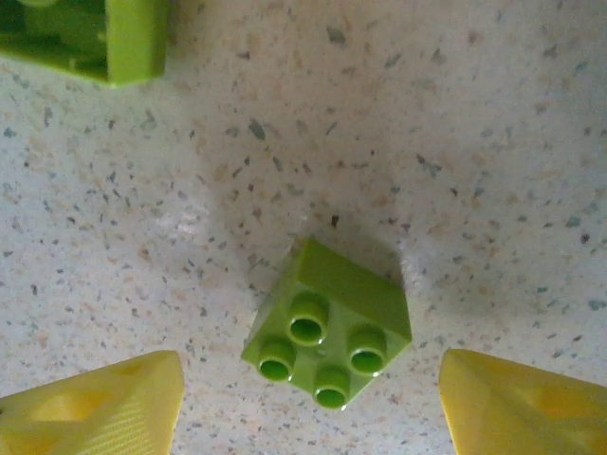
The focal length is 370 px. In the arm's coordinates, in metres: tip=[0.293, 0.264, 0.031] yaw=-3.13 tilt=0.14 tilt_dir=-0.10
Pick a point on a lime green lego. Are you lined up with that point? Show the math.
Lime green lego: at (332, 326)
Spot straight below the gripper: (310, 369)
Error right in the image ≈ 0.005 m
Error up in the image ≈ 0.014 m
Image right, in the arm's axes = (cos(yaw), sin(yaw)) = (cos(-3.13), sin(-3.13)) = (-1.000, -0.012)
Image up, in the arm's axes = (-sin(yaw), cos(yaw)) = (0.012, -1.000)
Move = error right × image right + error up × image up = 0.005 × (-1.000, -0.012) + 0.014 × (0.012, -1.000) = (-0.005, -0.014) m
Target = tip + move = (0.293, 0.264) + (-0.005, -0.014) = (0.288, 0.250) m
Length of the move = √((-0.005)² + (-0.014)²) = 0.015 m
Lined up (within 0.02 m)? 0.015 < 0.02, so yes
